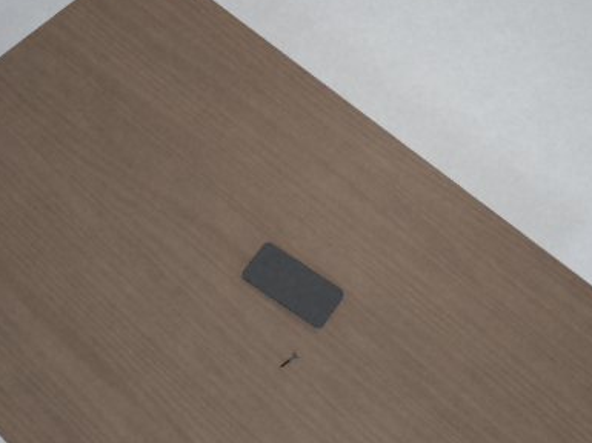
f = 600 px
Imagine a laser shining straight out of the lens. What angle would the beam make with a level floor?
~66 deg.
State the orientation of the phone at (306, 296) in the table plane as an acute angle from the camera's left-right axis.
~35 deg.
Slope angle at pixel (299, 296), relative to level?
~0 deg.
